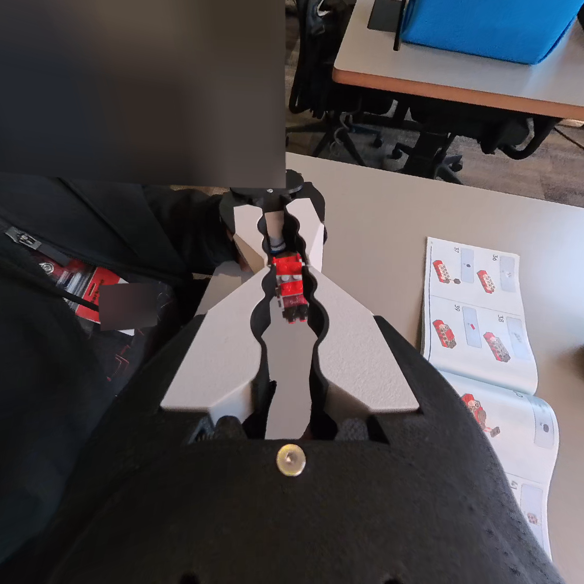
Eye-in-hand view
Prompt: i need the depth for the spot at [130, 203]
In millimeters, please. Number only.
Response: 265

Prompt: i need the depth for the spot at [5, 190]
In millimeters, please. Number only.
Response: 182

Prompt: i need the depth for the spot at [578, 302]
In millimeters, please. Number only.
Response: 331

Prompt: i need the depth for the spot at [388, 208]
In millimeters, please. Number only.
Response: 394

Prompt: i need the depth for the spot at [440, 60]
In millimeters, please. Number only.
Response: 725

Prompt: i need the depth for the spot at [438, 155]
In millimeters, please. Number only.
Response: 1309

